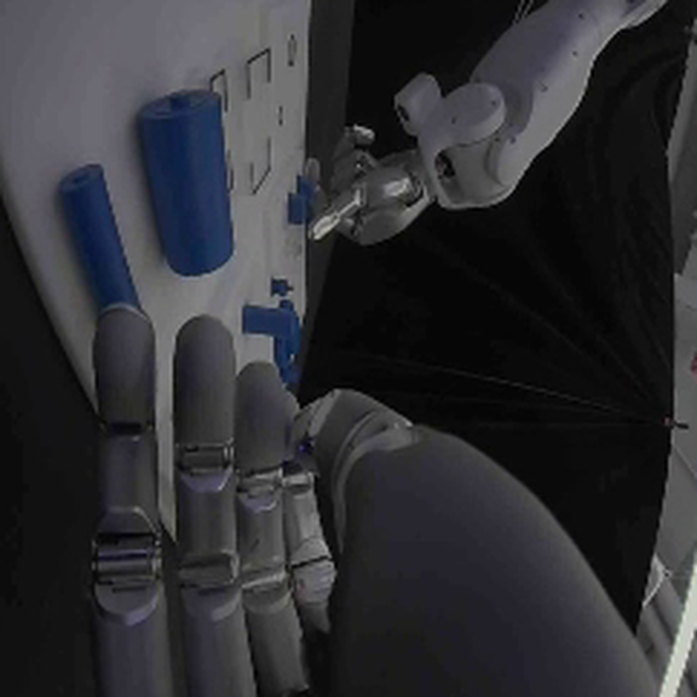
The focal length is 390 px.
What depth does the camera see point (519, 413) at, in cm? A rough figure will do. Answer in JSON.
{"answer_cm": 100}
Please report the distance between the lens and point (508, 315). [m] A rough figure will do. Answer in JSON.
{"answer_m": 1.00}
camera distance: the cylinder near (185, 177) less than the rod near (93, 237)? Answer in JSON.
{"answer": false}
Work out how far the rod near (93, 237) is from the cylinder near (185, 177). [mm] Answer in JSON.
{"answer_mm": 54}
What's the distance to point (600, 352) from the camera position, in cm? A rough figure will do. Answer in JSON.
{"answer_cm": 101}
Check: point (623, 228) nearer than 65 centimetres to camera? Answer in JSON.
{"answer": false}
